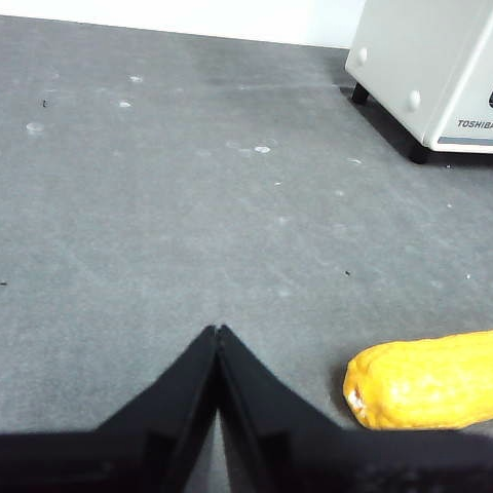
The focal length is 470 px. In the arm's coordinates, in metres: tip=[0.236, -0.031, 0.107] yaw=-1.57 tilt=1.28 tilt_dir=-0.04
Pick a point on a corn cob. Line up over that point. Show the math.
Corn cob: pixel (450, 380)
Going straight down, the gripper lands: below the image
Error right in the image ~ 0.112 m
Error up in the image ~ 0.050 m
Image right, in the arm's axes = (cos(yaw), sin(yaw)) = (cos(-1.57), sin(-1.57)) = (0.001, -1.000)
Image up, in the arm's axes = (-sin(yaw), cos(yaw)) = (1.000, 0.001)
Move = error right * image right + error up * image up = 0.112 * (0.001, -1.000) + 0.050 * (1.000, 0.001) = (0.050, -0.112) m
New position = tip + move = (0.236, -0.031) + (0.050, -0.112) = (0.286, -0.143) m
Length of the move = sqrt(0.050**2 + (-0.112)**2) = 0.123 m
Lined up before the move (within 0.02 m)? 0.123 >= 0.02, so no
